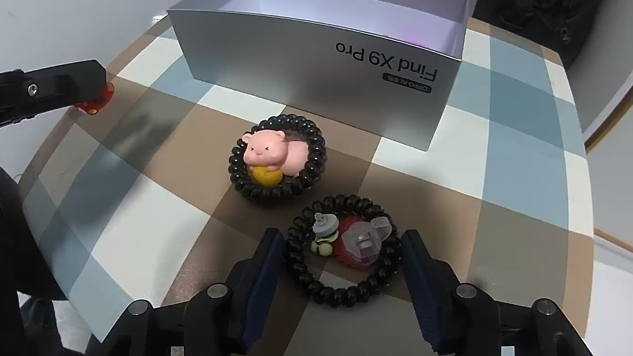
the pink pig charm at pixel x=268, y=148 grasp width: 0.019 m
